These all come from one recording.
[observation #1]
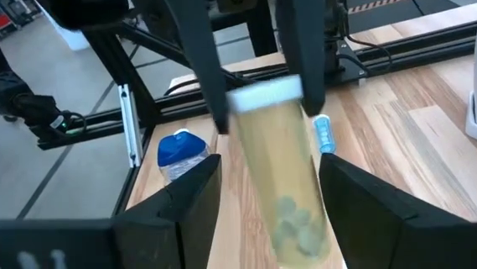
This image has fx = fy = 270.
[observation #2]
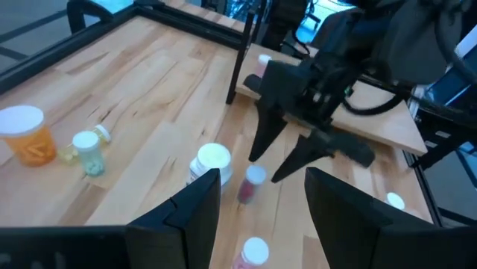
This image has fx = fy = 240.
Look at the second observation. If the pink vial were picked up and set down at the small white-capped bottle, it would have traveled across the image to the left.
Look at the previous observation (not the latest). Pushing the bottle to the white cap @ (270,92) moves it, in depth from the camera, closer
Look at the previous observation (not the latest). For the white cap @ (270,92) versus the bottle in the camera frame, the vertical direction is up.
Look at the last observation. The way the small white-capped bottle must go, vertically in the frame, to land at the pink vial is down.
